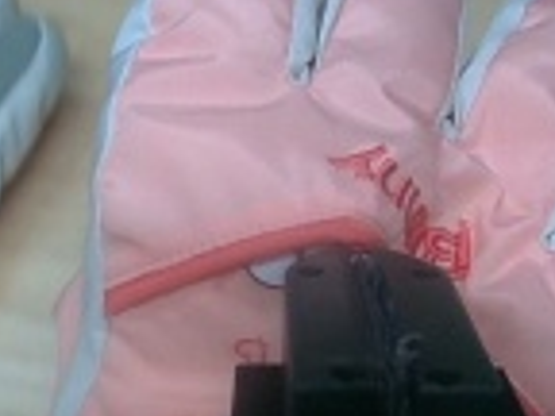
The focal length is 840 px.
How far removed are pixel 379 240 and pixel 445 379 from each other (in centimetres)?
5.4

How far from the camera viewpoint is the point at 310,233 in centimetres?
13.2

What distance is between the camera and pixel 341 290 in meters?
0.103

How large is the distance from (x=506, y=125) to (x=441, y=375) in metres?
0.074

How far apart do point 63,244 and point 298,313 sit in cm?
15.1

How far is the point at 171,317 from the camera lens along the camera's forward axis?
136 millimetres

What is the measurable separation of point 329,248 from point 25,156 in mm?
153

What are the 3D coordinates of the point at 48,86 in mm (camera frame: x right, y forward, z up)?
(-66, 245, 34)

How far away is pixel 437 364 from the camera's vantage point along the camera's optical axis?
3.24 inches

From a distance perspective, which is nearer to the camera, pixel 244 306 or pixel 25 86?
pixel 244 306

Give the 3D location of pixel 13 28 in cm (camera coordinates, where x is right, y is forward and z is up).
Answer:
(-7.8, 25.2, 5.2)

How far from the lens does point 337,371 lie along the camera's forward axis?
8.3 centimetres

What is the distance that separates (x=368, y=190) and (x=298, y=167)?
12mm

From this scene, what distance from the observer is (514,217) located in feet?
0.451

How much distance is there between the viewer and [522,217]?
13.7 cm

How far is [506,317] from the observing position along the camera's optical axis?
12.6cm

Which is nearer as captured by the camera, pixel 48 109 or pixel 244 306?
pixel 244 306

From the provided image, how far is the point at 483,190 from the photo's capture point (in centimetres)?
14.1

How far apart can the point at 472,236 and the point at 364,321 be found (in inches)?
1.98

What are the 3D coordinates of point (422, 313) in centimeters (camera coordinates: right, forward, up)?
(1.6, 9.3, -1.2)
